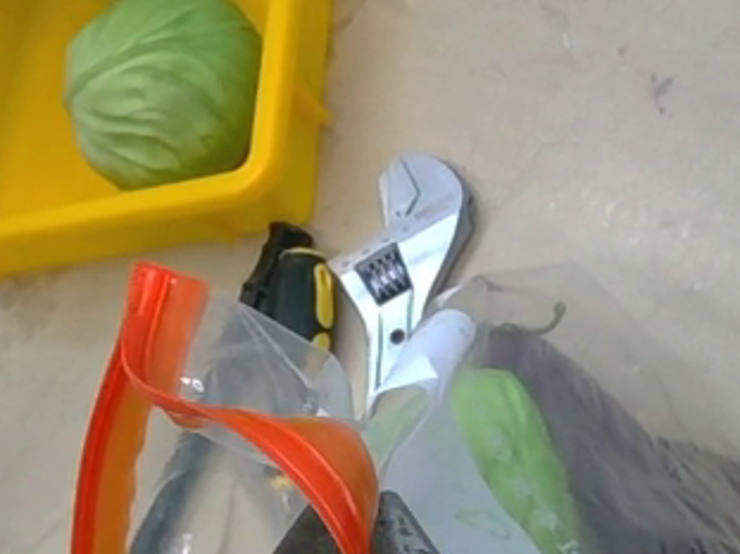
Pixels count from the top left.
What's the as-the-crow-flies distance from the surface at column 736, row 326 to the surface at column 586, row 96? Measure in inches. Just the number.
4.9
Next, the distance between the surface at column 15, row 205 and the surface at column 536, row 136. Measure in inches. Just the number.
11.9
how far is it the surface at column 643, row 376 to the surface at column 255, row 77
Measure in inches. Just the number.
8.6
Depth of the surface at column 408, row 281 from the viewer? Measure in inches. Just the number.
17.0
